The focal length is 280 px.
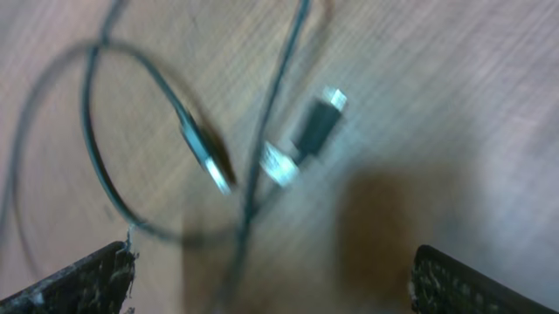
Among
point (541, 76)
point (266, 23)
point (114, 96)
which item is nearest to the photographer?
point (541, 76)

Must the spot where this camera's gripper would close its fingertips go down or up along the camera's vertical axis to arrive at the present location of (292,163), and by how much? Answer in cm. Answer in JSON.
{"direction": "up", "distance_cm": 3.2}

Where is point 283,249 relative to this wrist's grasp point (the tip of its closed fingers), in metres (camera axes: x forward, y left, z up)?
(0.025, -0.003, -0.005)

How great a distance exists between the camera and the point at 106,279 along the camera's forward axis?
78 mm

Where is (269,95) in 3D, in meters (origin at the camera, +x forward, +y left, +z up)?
(0.128, 0.003, 0.027)

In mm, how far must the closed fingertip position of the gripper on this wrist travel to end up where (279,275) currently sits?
29

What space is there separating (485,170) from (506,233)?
2.3cm

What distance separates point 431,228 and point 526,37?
0.077m

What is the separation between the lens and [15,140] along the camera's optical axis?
0.175 meters

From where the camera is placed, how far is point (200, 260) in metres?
0.131

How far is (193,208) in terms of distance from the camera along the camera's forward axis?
134 millimetres

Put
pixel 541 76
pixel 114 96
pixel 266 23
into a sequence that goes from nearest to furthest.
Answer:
1. pixel 541 76
2. pixel 266 23
3. pixel 114 96

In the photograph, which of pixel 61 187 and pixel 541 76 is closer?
pixel 541 76

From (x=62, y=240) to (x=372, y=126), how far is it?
174 mm

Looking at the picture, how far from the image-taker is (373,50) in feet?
0.382

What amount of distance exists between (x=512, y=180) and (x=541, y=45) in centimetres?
4.9

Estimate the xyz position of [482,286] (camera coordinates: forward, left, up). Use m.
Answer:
(0.066, -0.049, -0.031)

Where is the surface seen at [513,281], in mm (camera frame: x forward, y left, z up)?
(96, -81, -43)

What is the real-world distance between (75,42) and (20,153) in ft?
0.251

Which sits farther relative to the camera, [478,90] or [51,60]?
[51,60]

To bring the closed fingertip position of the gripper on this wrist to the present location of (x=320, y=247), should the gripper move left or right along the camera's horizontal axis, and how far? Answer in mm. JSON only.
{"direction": "right", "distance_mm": 18}

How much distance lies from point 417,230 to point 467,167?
3.0cm

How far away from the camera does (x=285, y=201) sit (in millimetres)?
121

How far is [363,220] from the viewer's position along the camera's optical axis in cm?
11.2

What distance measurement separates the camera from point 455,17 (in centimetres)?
10.8

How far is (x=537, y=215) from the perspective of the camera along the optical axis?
0.096m
